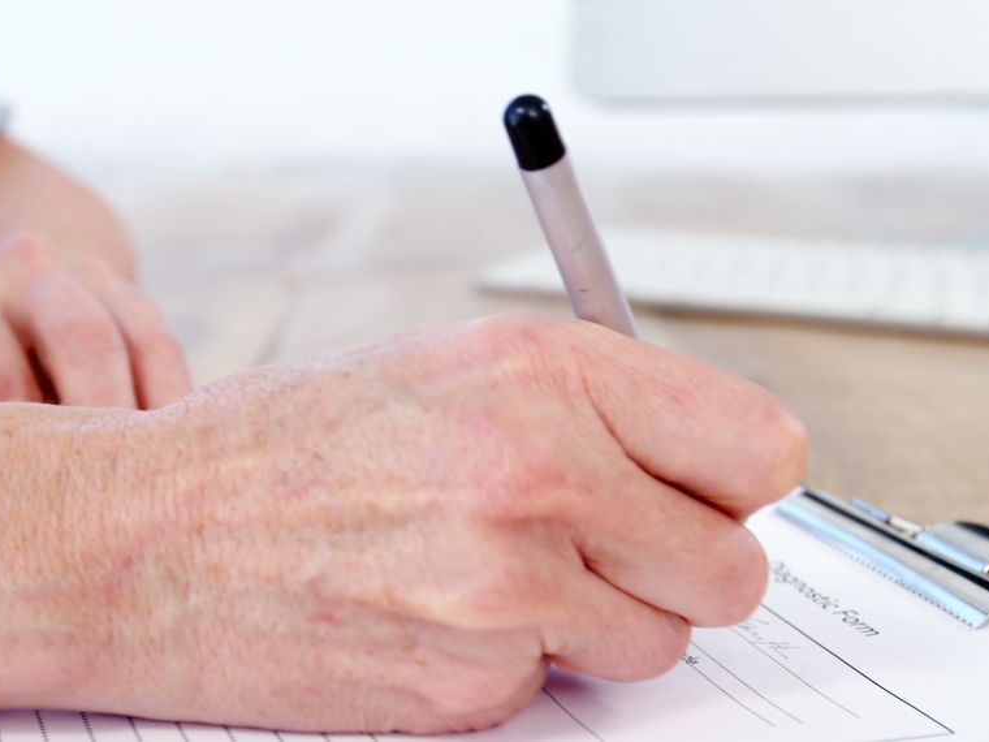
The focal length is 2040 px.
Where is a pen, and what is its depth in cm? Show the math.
Position in the image: (566, 216)
Edges: (515, 99), (620, 332)
Span in pixels = sqrt((620 - 515)^2 + (332 - 99)^2) = 256 px
True span: about 4.7 cm
Distance from the camera = focal length * true span / span in pixels = 2040 * 4.7 / 256 = 37.5 cm
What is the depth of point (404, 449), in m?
0.37
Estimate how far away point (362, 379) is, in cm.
37.8
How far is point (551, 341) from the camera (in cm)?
37.3
